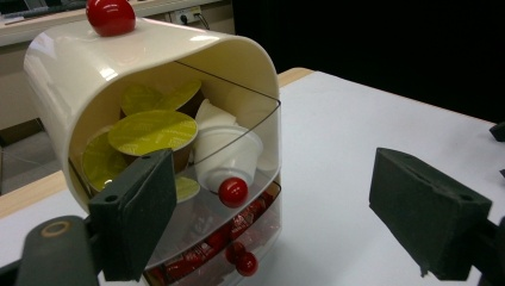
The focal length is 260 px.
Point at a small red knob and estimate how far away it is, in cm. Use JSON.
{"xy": [231, 192], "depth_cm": 14.0}
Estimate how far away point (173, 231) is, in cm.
14.6
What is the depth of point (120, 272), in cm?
6.6
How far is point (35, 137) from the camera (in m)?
1.794
